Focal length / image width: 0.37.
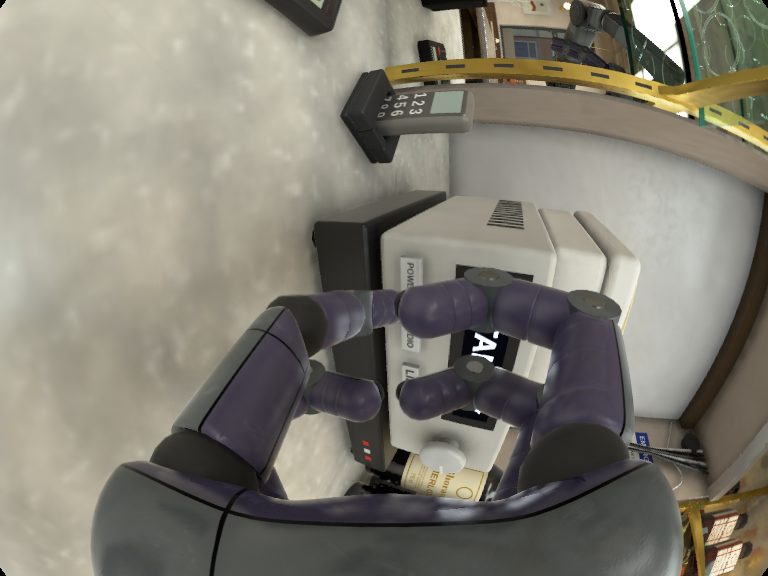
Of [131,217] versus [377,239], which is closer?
[131,217]

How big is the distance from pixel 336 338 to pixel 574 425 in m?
0.081

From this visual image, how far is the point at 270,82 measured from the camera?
138mm

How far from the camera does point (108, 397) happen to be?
8.1 cm

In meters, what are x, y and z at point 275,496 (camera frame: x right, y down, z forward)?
(-0.034, 0.065, 0.068)

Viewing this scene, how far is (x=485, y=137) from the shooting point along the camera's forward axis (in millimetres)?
492

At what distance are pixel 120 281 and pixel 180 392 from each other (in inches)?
2.67

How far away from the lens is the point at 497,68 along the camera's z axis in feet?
0.687

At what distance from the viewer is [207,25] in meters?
0.085

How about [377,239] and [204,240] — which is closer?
[204,240]

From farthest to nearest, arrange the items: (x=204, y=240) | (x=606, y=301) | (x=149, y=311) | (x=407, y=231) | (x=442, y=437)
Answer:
(x=442, y=437)
(x=407, y=231)
(x=204, y=240)
(x=149, y=311)
(x=606, y=301)

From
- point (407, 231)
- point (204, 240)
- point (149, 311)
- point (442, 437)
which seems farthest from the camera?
point (442, 437)

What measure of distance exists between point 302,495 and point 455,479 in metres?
0.207

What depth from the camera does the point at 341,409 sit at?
11.1 cm

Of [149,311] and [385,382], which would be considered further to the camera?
[385,382]

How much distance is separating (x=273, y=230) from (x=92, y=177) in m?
0.116

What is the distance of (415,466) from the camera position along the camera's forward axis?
347 mm

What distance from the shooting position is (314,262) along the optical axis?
0.709 feet

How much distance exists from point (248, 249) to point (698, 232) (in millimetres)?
776

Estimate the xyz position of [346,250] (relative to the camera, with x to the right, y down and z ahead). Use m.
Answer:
(-0.026, -0.026, 0.193)

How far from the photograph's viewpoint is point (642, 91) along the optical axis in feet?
0.485

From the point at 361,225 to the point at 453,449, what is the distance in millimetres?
195

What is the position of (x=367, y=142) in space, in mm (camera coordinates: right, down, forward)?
(-15, -130, 234)
